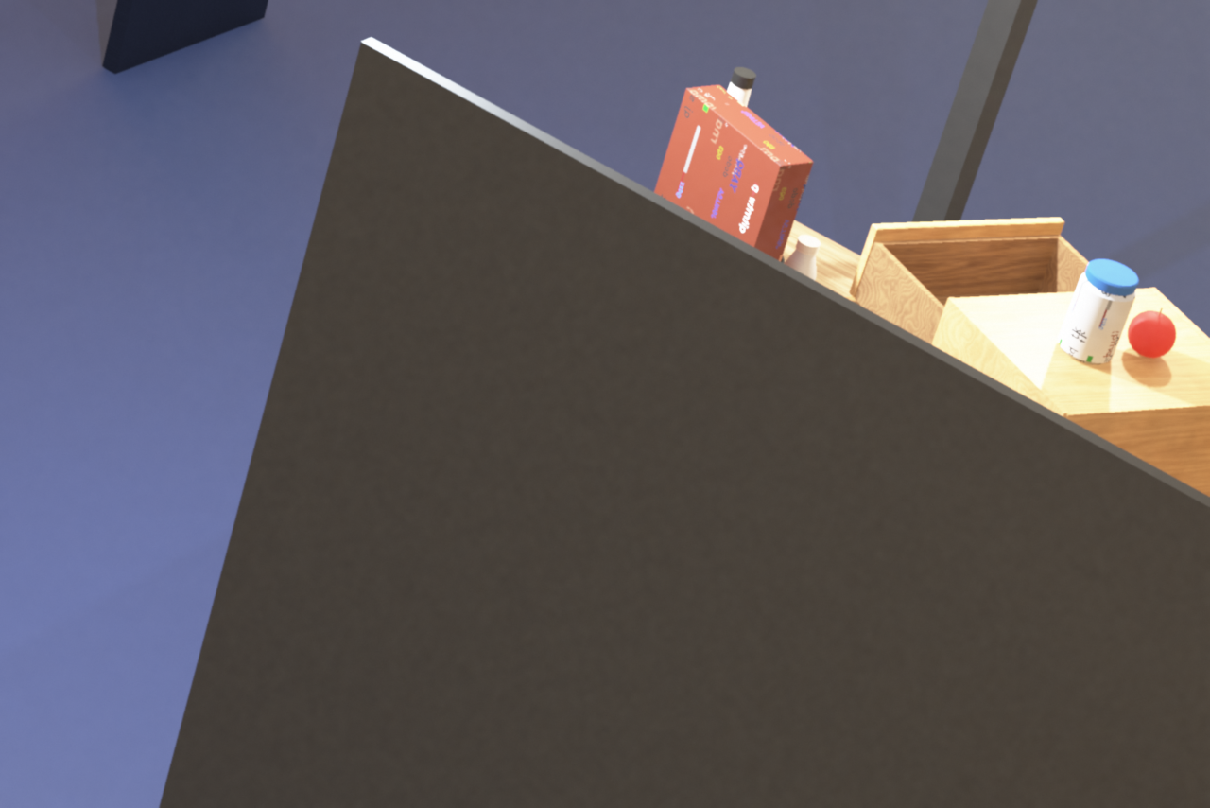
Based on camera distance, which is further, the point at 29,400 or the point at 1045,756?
the point at 29,400

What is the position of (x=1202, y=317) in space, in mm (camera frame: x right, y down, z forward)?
(1127, -163, 7812)

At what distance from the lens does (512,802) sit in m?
4.915

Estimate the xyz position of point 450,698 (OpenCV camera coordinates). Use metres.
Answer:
(-0.183, 0.350, 4.918)

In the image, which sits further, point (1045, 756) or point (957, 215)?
point (957, 215)

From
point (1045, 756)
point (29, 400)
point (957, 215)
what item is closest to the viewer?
point (1045, 756)

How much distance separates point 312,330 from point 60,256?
208.3cm

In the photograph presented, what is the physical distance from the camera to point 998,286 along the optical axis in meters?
5.464

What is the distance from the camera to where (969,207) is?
7949 mm

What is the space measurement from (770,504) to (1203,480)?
32.36 inches

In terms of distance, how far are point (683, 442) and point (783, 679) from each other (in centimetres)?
29.0

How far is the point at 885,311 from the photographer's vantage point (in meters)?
5.300

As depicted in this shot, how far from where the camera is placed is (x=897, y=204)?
7875 millimetres

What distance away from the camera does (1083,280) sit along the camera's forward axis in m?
5.081

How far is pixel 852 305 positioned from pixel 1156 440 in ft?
2.515

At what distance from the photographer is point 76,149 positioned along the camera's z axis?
7.195 meters

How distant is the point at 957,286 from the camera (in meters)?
5.424
